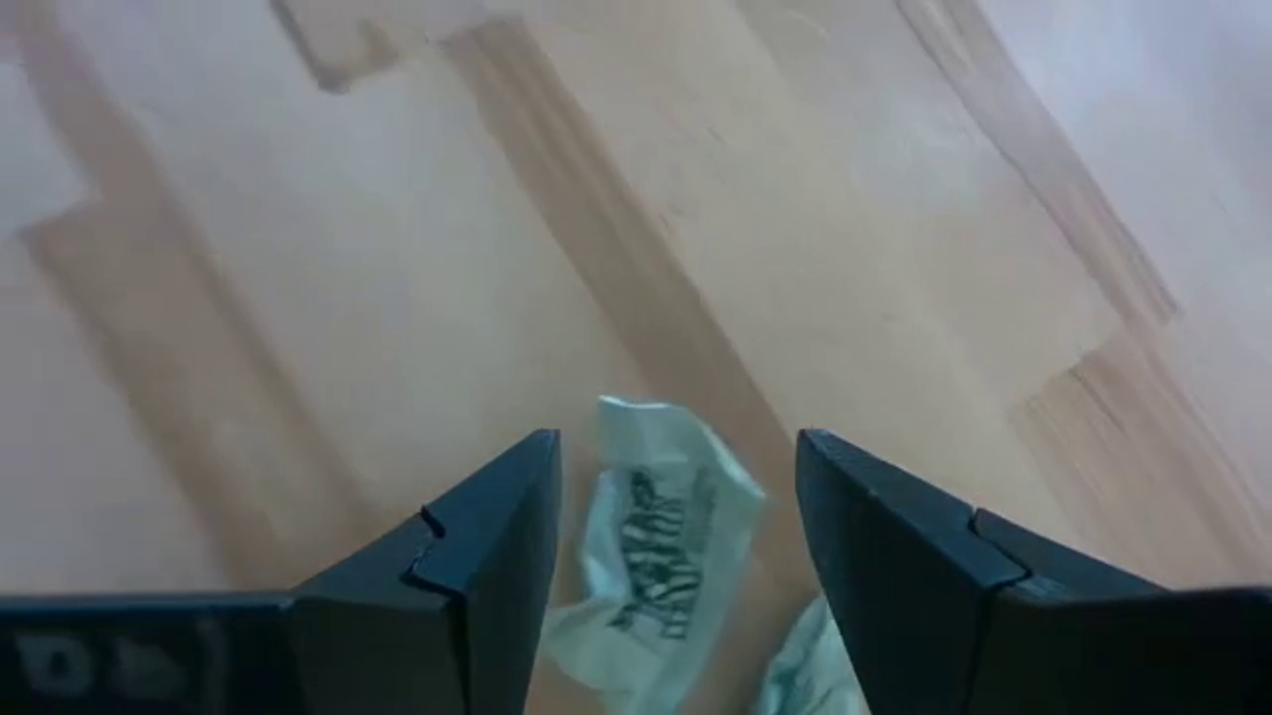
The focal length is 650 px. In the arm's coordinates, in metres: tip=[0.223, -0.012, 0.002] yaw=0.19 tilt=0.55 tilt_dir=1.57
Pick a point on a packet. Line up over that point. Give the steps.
Packet: pixel (646, 537)
Going straight down, the gripper lands at: (685, 466)
Gap right in the picture ≈ -0.007 m
Gap up in the picture ≈ -0.013 m
Picture right, in the arm's axes = (cos(yaw), sin(yaw)) = (cos(0.19), sin(0.19)) = (0.982, 0.189)
Picture up, in the arm's axes = (-sin(yaw), cos(yaw)) = (-0.189, 0.982)
Move = gap right * picture right + gap up * picture up = -0.007 * (0.982, 0.189) + (-0.013) * (-0.189, 0.982) = (-0.004, -0.014) m
Goal = tip + move = (0.223, -0.012) + (-0.004, -0.014) = (0.219, -0.026) m
Length of the move = sqrt((-0.004)^2 + (-0.014)^2) = 0.015 m
Lined up already (within 0.02 m)? 0.015 < 0.02, so yes
